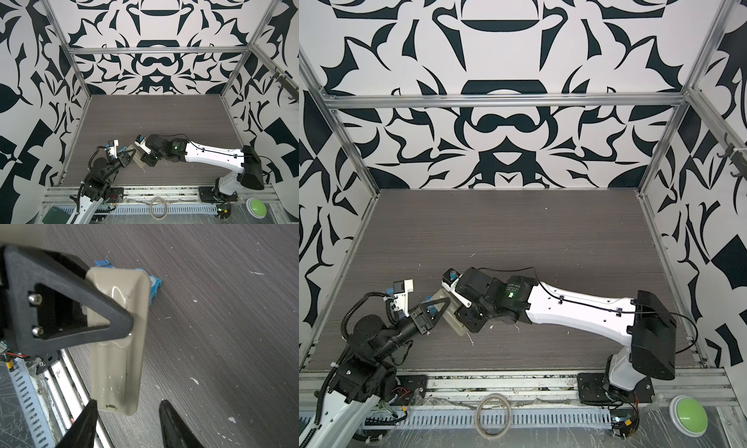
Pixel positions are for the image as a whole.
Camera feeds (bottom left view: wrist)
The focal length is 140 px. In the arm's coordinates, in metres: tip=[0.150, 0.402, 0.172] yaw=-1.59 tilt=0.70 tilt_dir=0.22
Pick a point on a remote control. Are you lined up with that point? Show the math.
Remote control: at (118, 353)
Where the gripper would land if lowered vertically: (133, 396)
Gap right in the image ≈ -0.009 m
Gap up in the image ≈ 0.034 m
Image right, in the arm's axes = (cos(yaw), sin(yaw)) = (cos(-1.59), sin(-1.59)) = (-0.019, -1.000)
Image up, in the arm's axes = (-sin(yaw), cos(yaw)) = (1.000, -0.019)
Move = gap right · image right + gap up · image up = -0.009 · (-0.019, -1.000) + 0.034 · (1.000, -0.019) = (0.034, 0.008) m
Target = tip + move = (0.150, 0.402) + (0.034, 0.008) = (0.184, 0.410) m
Length of the move = √(0.034² + 0.008²) = 0.035 m
Lined up (within 0.02 m)? 0.035 ≥ 0.02, so no
